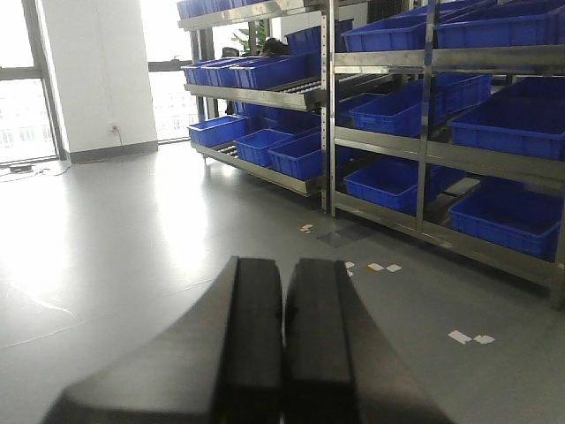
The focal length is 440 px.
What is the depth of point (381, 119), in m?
2.089
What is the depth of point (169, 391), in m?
0.064
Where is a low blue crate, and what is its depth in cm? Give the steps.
Pixel: (216, 132)
Edges: (190, 138), (246, 124)
Apparent size = sqrt((246 - 190)^2 + (138 - 124)^2) = 58 px
Real size ≈ 48.7 cm
Depth = focal length * real size / apparent size = 440 * 48.7 / 58 = 369.4 cm
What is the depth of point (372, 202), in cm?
227.7
